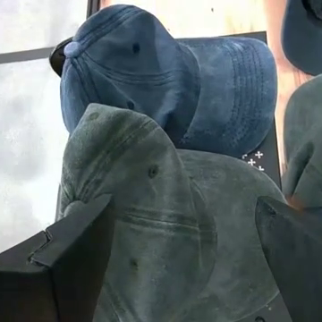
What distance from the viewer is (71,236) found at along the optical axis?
73 mm

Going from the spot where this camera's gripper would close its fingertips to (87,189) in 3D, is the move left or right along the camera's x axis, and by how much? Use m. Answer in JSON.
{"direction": "left", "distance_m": 0.060}

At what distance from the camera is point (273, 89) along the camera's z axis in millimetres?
284

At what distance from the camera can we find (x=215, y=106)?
289mm

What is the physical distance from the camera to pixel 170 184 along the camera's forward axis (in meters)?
0.202

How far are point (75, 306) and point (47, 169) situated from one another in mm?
1528

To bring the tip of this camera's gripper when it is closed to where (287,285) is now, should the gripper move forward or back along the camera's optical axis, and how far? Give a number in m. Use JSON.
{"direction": "back", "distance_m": 0.023}

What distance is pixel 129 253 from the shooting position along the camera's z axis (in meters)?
0.195

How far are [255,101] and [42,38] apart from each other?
5.928 feet

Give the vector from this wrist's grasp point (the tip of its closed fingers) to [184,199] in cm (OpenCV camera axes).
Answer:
(0.6, 0.7, 9.4)

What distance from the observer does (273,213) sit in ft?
0.298

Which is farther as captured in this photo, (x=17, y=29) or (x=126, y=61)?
(x=17, y=29)

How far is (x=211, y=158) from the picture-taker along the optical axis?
278mm

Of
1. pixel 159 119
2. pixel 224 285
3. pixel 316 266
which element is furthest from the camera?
pixel 159 119

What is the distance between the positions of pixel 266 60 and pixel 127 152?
187 millimetres

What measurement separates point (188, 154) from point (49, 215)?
1.302 m

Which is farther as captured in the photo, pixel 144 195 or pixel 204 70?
pixel 204 70

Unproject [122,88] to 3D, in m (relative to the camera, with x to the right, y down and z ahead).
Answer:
(-0.038, -0.071, 0.287)

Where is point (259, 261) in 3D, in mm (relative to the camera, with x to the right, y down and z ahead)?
(82, 84, 239)

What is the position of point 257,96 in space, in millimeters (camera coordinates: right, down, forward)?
(95, -64, 286)

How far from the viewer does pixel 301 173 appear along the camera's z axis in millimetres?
377

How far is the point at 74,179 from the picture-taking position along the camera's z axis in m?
0.194

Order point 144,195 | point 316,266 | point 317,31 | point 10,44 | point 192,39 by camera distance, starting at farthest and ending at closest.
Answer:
point 10,44 > point 317,31 > point 192,39 > point 144,195 > point 316,266

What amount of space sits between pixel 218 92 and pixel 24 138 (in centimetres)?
151.3

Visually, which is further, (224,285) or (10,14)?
(10,14)

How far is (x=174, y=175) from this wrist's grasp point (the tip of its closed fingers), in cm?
9.6

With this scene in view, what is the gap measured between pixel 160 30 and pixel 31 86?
62.24 inches
